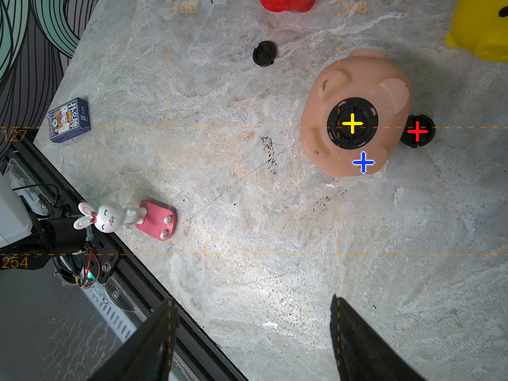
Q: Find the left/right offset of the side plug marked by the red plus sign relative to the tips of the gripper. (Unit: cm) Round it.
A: It's 20 cm right.
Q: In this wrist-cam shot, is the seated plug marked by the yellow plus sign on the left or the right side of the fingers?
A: Easy: right.
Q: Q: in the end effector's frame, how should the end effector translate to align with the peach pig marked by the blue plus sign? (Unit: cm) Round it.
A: Adjust 11 cm right and 2 cm up.
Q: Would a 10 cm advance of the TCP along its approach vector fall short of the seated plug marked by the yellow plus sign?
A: yes
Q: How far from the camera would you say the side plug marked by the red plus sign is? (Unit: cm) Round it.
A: Depth: 26 cm.
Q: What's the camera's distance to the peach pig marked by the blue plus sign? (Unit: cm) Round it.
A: The depth is 20 cm.
